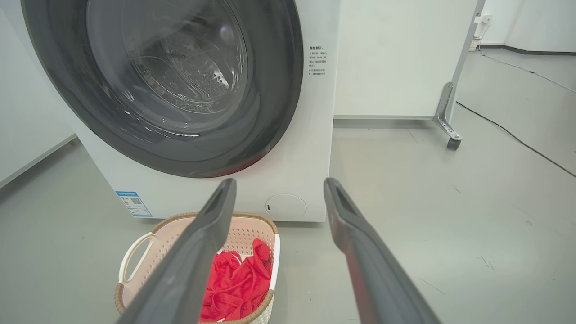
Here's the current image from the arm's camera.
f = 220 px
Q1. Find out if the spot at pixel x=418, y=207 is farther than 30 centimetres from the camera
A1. yes

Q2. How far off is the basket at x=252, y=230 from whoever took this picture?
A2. 53 centimetres.

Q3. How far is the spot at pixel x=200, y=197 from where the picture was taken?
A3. I'd say 60 centimetres.

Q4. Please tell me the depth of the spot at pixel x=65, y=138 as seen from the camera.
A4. 113 centimetres, roughly.

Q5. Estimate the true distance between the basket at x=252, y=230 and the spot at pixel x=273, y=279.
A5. Approximately 17 centimetres.

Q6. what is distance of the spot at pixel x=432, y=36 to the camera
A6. 85 centimetres.

